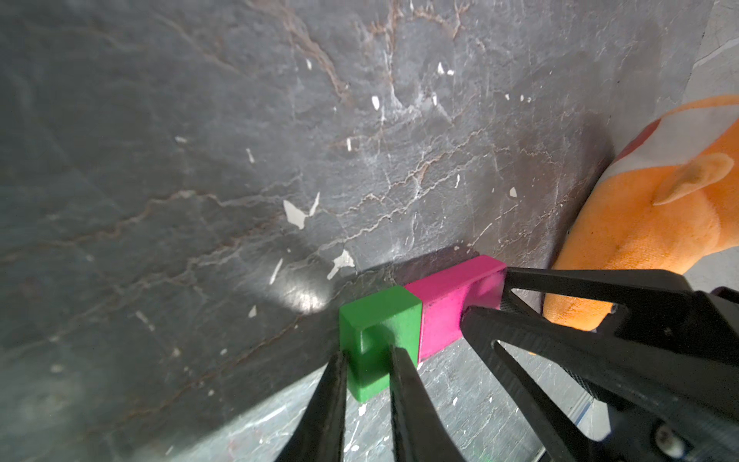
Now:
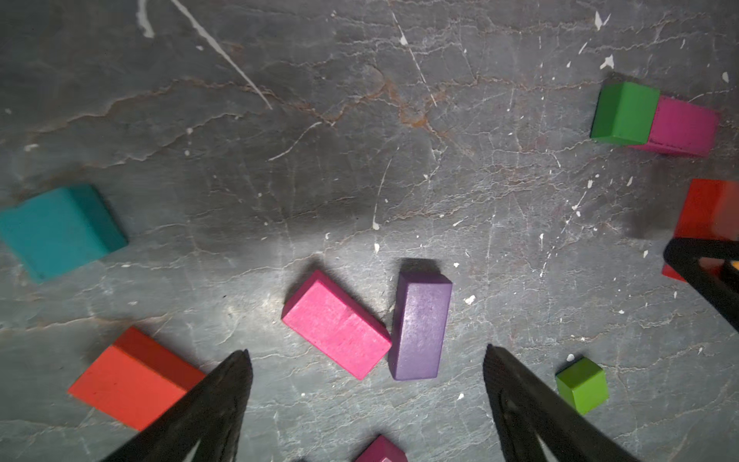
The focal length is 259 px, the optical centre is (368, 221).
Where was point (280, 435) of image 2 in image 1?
out of view
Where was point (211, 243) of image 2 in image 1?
out of view
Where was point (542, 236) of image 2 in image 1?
out of view
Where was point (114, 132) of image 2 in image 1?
out of view
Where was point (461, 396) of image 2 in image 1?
out of view
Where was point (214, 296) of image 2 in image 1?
out of view
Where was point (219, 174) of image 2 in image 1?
out of view
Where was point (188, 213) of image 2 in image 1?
out of view
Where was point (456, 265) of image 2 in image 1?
out of view
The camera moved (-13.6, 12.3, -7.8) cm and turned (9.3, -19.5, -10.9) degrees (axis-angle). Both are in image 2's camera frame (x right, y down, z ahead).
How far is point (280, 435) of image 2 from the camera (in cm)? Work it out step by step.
Match in image 1: out of view, so can't triangulate
Depth by eye ≈ 16.3 cm
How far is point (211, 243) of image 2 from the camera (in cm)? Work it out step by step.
Match in image 1: out of view, so can't triangulate
Depth by eye ≈ 13.4 cm
